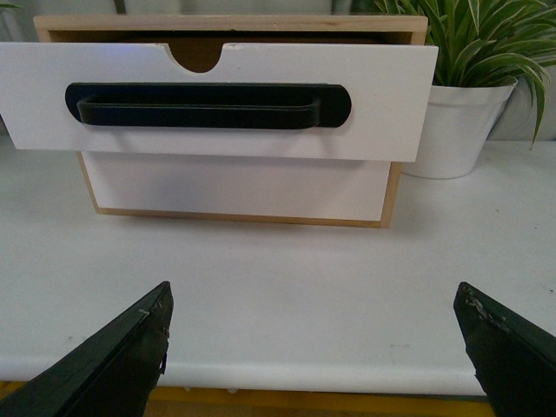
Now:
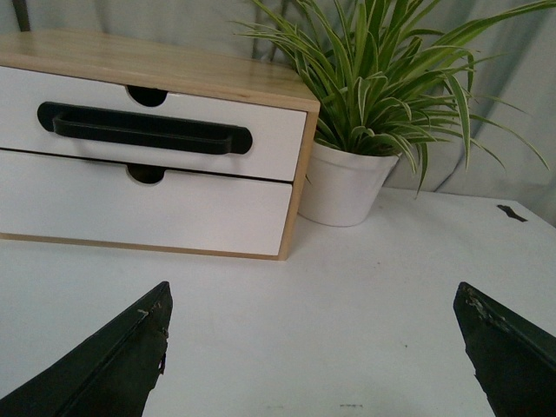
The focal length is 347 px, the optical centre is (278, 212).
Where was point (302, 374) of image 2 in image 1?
[430, 320]
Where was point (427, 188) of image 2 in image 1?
[545, 136]
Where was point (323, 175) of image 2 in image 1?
hidden
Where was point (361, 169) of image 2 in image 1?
[468, 106]
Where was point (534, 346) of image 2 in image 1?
on the gripper
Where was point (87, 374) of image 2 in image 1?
on the gripper
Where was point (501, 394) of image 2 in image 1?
on the gripper
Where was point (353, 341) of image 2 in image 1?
[484, 288]
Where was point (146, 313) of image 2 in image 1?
on the gripper
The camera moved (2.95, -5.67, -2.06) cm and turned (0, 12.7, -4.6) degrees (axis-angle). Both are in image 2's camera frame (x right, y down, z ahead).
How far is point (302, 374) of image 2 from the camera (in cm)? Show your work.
In image 1: (430, 320)
Lens distortion: small
With the camera's turn undone = (430, 320) rotated by (0, -12.7, 4.6) degrees = (337, 321)
Parallax in y = 321 - 374 = -53 px
Pixels from centre = 321 - 212 = 109 px
Depth = (focal length × move down - pixels from centre × move ahead) / parallax = (347 × (-5.67) - 109 × (-2.06)) / (-53) = (-1967.49 - (-224.54)) / (-53) = -1742.95 / (-53) = 32.9 cm
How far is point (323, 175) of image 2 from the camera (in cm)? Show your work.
In image 1: hidden, so can't triangulate
Depth ≈ 50.7 cm
